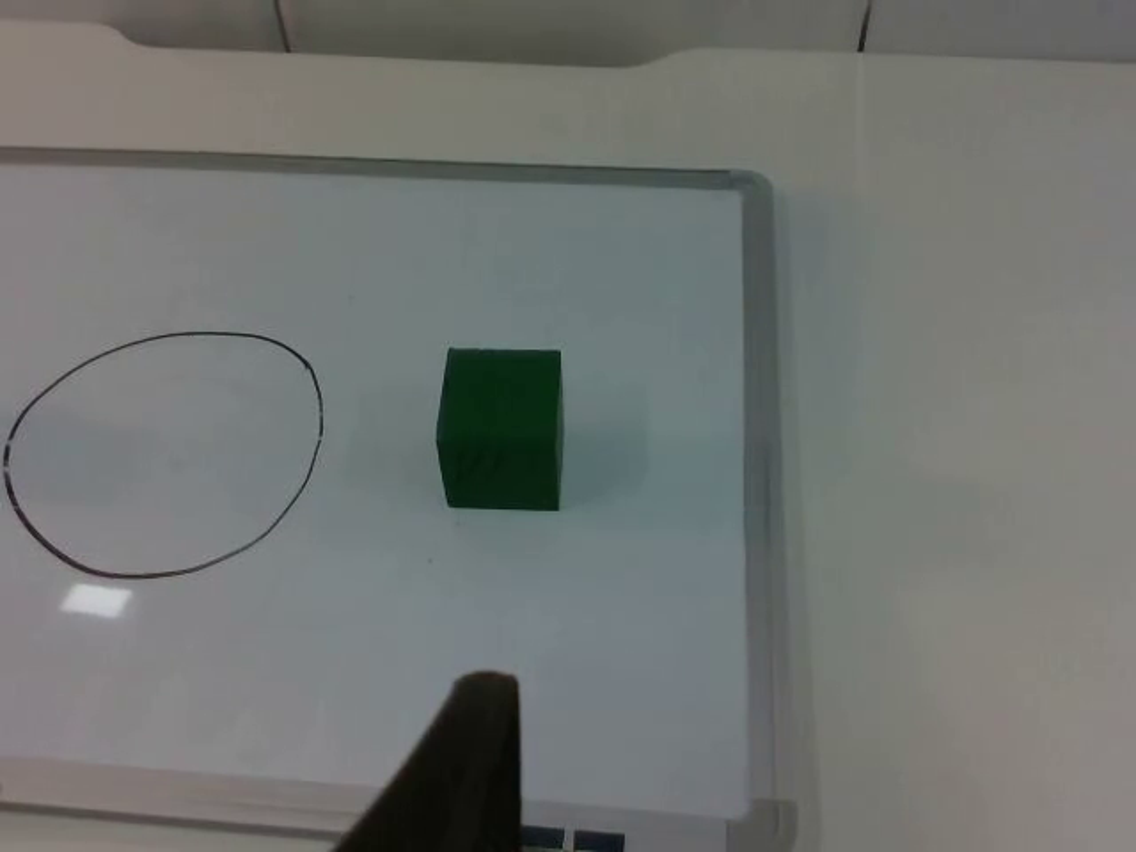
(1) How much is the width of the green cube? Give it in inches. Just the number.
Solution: 2.0
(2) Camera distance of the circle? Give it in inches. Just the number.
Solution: 19.5
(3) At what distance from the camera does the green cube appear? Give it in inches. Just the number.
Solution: 17.3
